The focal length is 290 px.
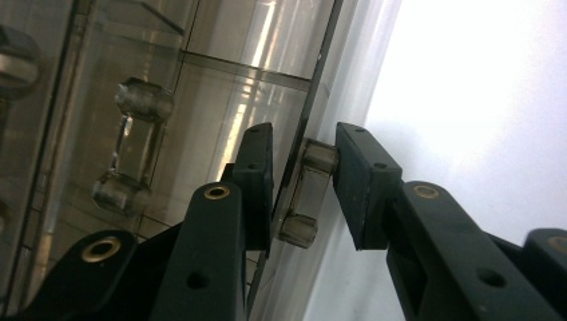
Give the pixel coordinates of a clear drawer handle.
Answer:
(308, 194)

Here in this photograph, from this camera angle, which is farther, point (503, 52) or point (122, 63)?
point (503, 52)

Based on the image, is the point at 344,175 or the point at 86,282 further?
the point at 344,175

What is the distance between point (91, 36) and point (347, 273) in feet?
0.363

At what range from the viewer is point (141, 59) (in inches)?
2.98

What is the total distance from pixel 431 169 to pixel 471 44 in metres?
0.047

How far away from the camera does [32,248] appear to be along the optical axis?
0.063 meters

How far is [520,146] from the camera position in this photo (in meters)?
0.100

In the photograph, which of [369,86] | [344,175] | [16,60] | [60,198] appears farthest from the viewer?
[369,86]

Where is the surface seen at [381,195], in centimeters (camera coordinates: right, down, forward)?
(2.5, 0.9, 7.4)

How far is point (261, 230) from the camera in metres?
0.081

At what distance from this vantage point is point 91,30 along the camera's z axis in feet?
0.201

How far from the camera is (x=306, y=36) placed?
4.66 inches

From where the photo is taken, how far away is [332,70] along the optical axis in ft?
0.373

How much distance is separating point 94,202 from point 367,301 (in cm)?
10.0

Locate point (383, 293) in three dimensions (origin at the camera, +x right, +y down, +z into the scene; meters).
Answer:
(0.038, 0.051, 0.111)

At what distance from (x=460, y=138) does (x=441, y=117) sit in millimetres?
10

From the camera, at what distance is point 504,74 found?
0.101 metres
